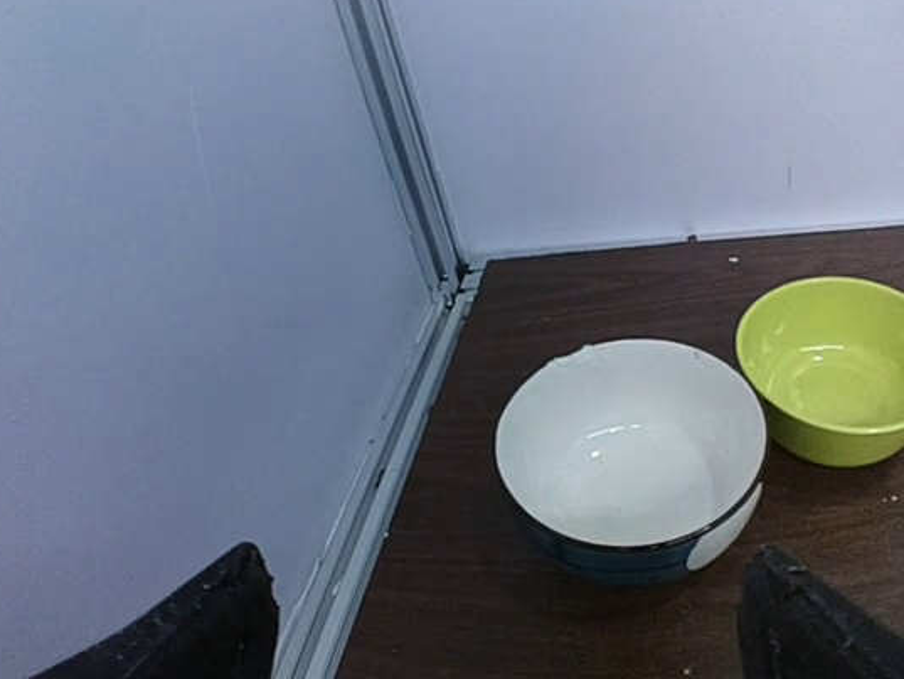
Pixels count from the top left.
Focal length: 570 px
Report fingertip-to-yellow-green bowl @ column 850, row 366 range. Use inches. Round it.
My estimate: 10 inches.

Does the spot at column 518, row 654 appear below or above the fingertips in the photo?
The spot at column 518, row 654 appears below the fingertips in the photo.

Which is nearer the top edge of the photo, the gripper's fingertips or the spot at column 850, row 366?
The spot at column 850, row 366 is closer to the top edge than the gripper's fingertips.

